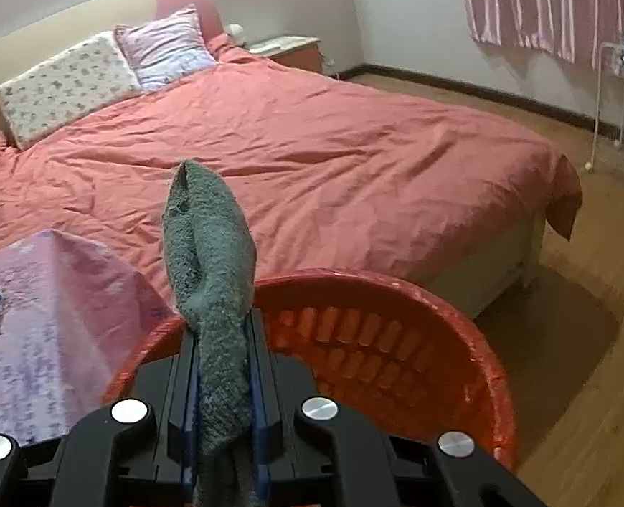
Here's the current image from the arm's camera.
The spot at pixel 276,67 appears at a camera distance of 1.83 m.
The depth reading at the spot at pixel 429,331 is 0.31 m.
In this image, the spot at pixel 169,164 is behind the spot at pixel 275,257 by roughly 0.46 m.
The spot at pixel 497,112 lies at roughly 2.21 m from the camera.
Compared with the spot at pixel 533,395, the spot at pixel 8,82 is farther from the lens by 0.66 m.
